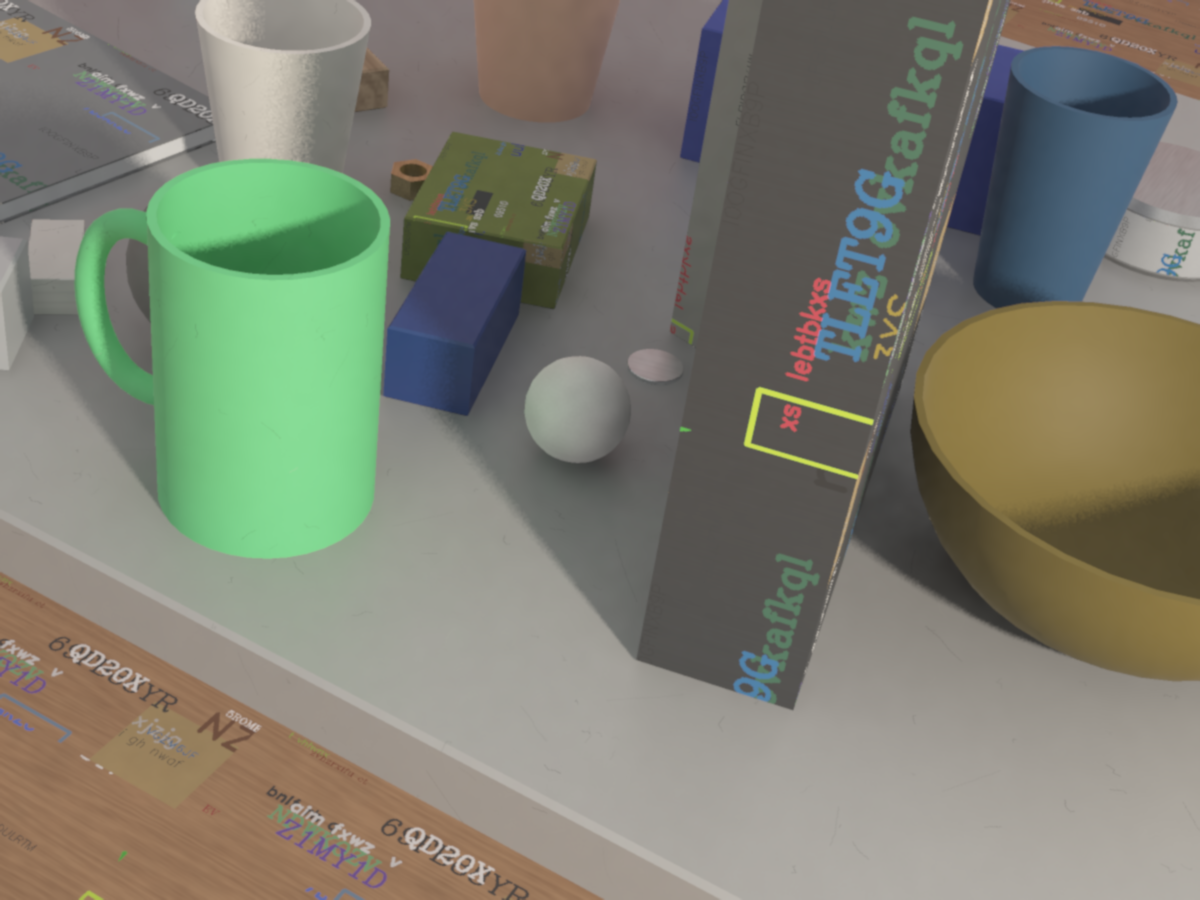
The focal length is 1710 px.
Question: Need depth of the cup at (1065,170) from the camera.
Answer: Roughly 71.9 cm.

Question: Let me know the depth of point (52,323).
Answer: Roughly 67.5 cm.

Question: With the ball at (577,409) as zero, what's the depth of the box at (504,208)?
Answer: Roughly 11.1 cm.

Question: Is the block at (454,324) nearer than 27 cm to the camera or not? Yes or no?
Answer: No.

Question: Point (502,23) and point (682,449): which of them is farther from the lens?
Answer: Point (502,23).

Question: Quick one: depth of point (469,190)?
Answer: Roughly 73.8 cm.

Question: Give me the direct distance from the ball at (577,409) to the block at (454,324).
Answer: Roughly 6.5 cm.

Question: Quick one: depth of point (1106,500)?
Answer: Roughly 65.7 cm.

